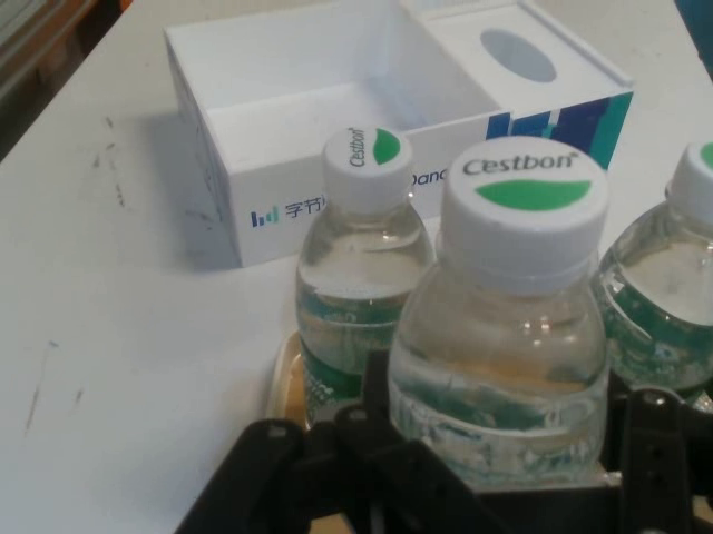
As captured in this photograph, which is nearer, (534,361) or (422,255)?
(534,361)

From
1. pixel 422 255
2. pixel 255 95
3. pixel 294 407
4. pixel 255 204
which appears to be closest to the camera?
pixel 422 255

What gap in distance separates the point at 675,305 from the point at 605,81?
0.948 ft

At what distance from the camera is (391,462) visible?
0.112 m

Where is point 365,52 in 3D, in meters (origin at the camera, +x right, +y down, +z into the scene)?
(0.007, -0.192, 0.609)

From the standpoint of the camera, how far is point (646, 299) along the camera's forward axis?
26.0 centimetres

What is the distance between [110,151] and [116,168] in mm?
24

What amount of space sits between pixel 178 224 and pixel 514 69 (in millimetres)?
297

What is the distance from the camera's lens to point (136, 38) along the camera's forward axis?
678 mm

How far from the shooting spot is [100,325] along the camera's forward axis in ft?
1.374

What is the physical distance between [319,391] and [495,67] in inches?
12.35

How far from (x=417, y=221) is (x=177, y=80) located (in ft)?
1.133

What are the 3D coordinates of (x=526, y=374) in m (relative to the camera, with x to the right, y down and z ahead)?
(0.036, 0.024, 0.146)

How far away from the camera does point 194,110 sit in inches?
18.86

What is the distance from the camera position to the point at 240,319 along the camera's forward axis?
0.424 meters

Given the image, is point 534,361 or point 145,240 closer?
point 534,361

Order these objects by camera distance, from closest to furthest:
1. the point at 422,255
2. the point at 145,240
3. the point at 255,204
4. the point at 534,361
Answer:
1. the point at 534,361
2. the point at 422,255
3. the point at 255,204
4. the point at 145,240

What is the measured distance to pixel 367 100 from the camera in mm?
604

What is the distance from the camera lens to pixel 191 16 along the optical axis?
28.00 inches

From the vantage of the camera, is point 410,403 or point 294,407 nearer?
point 410,403

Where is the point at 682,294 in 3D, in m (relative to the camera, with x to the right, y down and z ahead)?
(0.120, 0.011, 0.252)

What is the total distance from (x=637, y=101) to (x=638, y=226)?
402 mm

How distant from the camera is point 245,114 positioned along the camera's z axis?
1.917 feet
